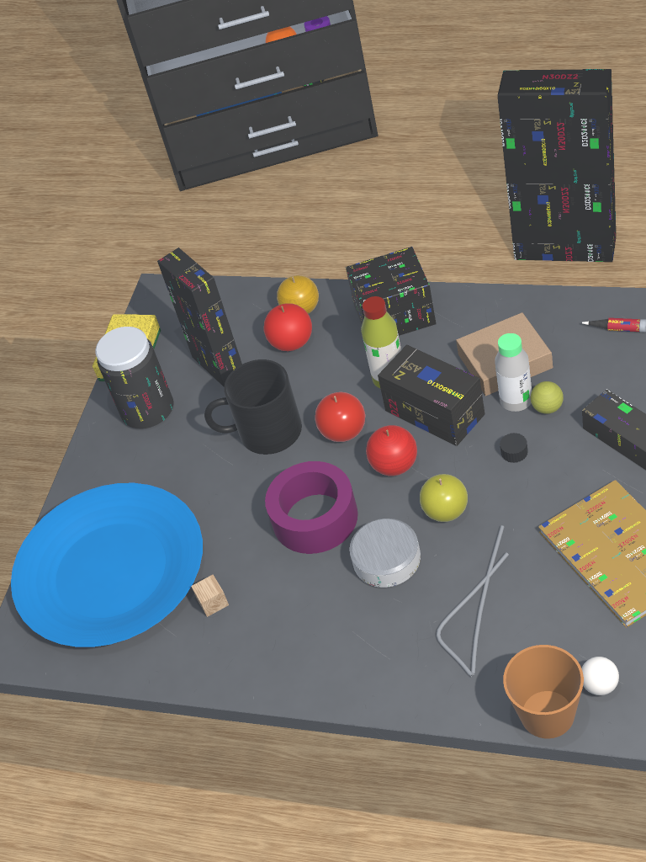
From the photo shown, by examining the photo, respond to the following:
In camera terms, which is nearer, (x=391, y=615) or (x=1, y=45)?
(x=391, y=615)

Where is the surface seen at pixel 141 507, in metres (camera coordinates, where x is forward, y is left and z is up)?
(1.864, 0.240, -0.101)

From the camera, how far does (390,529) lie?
1.739 meters

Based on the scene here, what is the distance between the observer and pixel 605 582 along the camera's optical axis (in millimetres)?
1662

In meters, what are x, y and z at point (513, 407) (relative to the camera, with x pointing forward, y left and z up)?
(1.864, -0.252, 0.032)

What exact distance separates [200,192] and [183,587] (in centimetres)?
214.8

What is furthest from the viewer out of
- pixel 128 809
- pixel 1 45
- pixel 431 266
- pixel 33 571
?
pixel 1 45

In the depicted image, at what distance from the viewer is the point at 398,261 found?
6.501 ft

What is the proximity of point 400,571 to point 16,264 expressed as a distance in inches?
88.59

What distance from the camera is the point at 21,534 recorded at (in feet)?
10.112

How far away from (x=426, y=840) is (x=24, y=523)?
117.1 cm

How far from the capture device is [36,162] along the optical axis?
3.952 meters

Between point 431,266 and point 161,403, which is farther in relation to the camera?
point 431,266

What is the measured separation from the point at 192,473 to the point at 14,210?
2.138m

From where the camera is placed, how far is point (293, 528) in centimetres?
175.1

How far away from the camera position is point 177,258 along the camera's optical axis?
6.213ft

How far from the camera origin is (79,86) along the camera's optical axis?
163.57 inches
